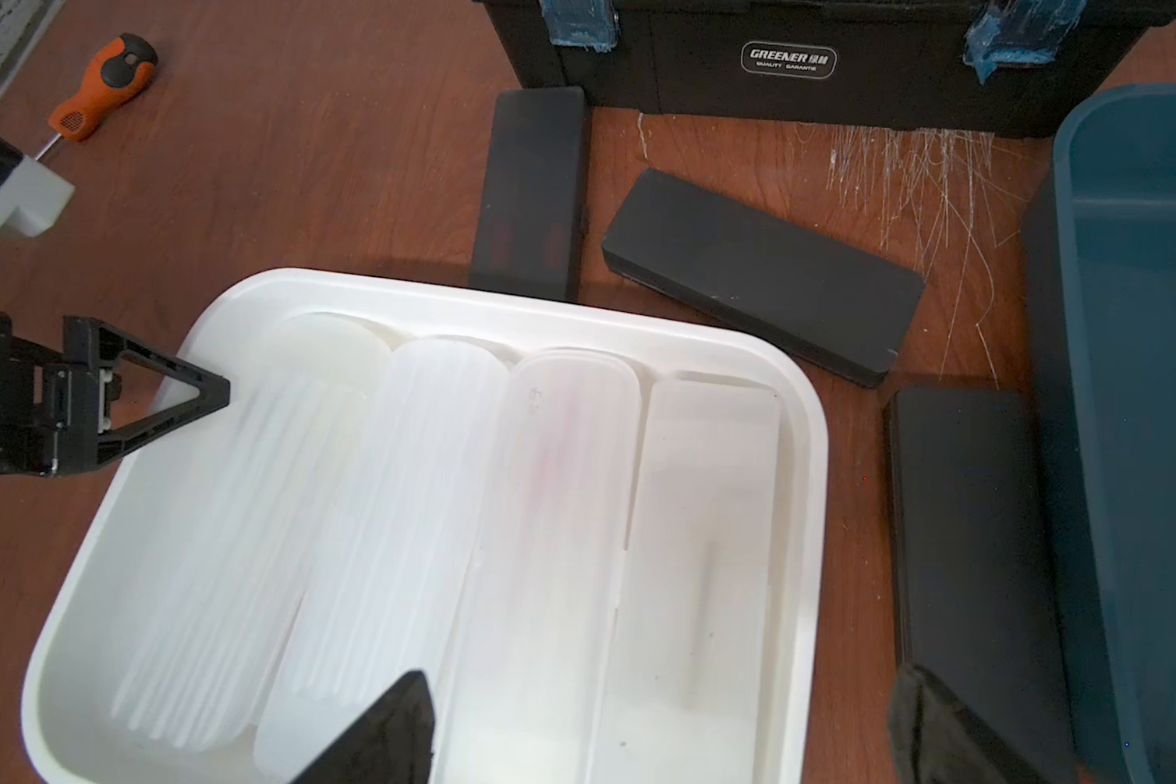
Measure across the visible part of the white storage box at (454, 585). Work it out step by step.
Real span: about 34.6 cm
Edge pixels: (86, 537), (815, 632)
Apparent span = sqrt((815 - 86)^2 + (632 - 537)^2) = 735 px
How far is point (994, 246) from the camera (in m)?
0.34
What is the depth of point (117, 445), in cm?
25.0
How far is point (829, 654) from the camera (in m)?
0.28
